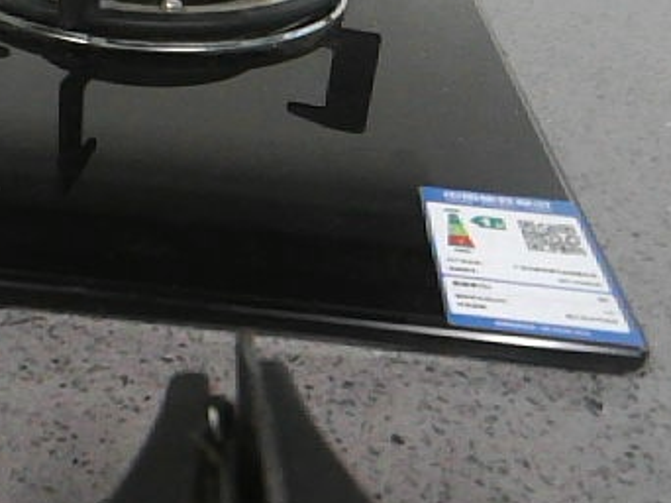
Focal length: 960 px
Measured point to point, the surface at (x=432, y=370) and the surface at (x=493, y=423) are 19 millimeters apart.
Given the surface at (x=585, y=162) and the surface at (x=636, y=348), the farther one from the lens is the surface at (x=585, y=162).
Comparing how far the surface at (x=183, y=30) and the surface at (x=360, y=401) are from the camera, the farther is the surface at (x=183, y=30).
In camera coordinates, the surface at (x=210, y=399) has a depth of 103 millimeters.
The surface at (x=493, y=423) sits 219 millimeters from the camera.
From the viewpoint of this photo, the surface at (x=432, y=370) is 230 millimeters away.
